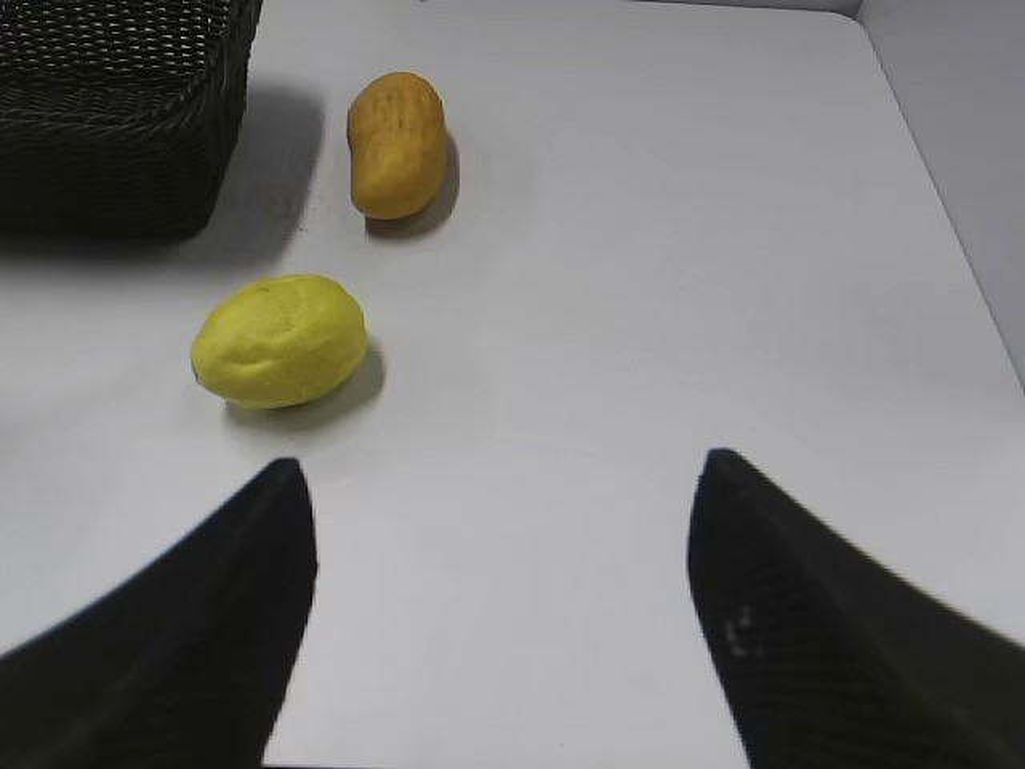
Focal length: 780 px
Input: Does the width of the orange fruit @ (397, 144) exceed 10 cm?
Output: No
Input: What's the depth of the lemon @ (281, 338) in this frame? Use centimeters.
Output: 36.5
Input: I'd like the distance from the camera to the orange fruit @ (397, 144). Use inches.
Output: 18.4
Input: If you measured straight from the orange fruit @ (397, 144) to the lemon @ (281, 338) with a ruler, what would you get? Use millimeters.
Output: 161
